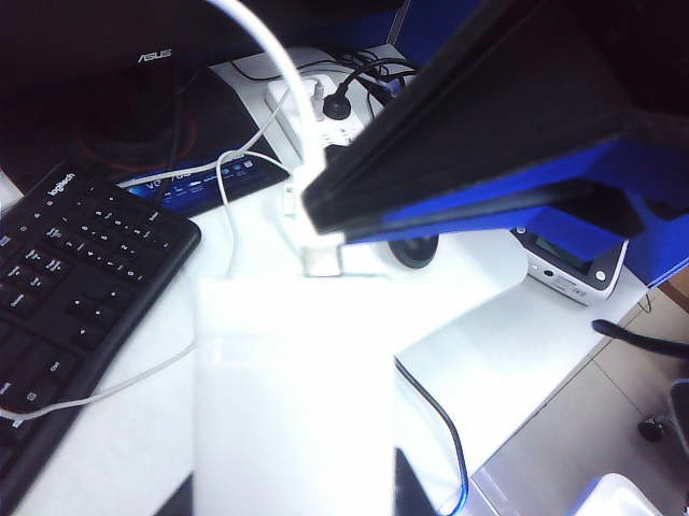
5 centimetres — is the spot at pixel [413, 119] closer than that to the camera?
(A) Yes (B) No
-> (B)
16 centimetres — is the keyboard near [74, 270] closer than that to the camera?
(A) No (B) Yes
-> (A)
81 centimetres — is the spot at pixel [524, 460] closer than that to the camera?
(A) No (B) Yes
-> (A)
